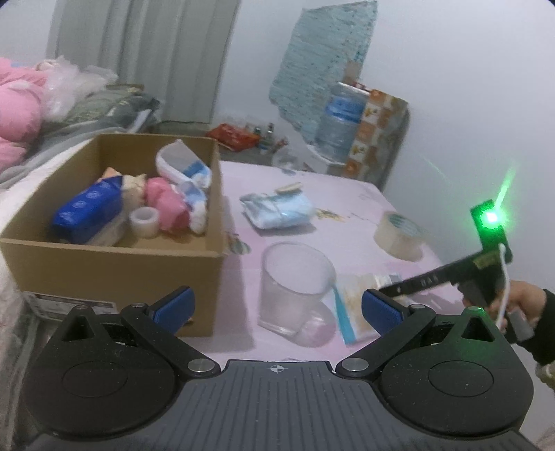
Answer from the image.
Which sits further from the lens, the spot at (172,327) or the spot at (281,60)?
the spot at (281,60)
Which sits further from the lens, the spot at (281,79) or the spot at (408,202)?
the spot at (281,79)
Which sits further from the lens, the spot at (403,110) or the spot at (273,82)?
the spot at (273,82)
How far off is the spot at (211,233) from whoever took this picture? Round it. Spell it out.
thirty centimetres
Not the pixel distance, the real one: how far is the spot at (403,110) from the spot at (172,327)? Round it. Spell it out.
one hundred twenty-two centimetres
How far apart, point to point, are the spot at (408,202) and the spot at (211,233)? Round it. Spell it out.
one hundred two centimetres
